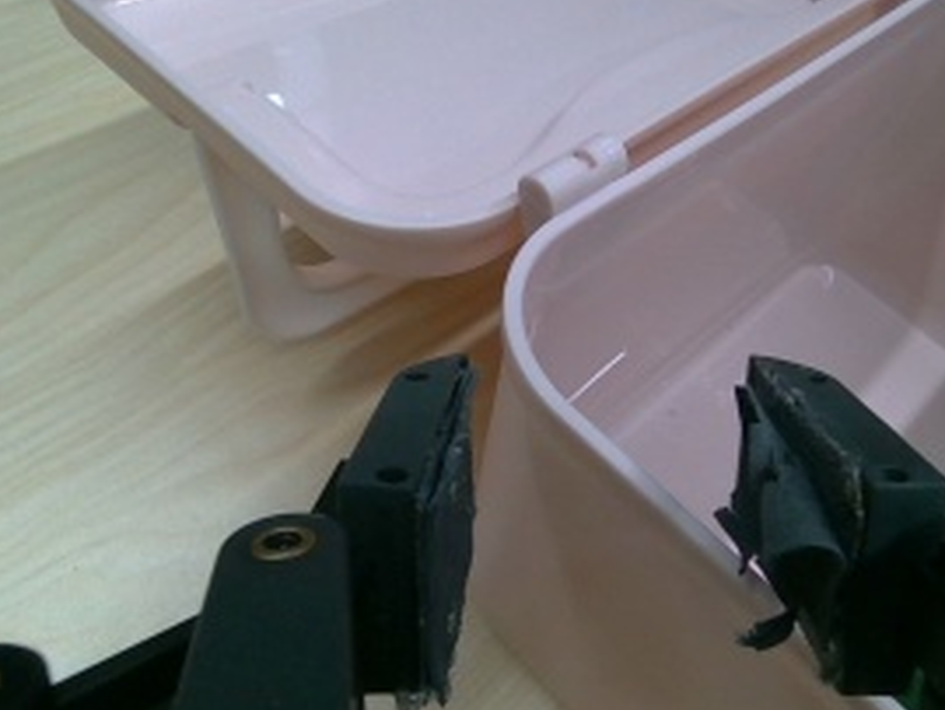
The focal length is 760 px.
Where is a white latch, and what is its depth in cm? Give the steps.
Position in the image: (575, 176)
Edges: (523, 208), (621, 146)
Apparent span = sqrt((621 - 523)^2 + (208 - 146)^2) = 116 px
Physical span ≈ 2.1 cm
Distance = focal length * physical span / apparent span = 760 * 2.1 / 116 = 13.8 cm
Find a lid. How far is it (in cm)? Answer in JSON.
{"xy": [400, 82], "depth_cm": 19.5}
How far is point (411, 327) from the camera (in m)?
0.264
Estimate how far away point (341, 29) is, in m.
0.207
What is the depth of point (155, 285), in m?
0.255
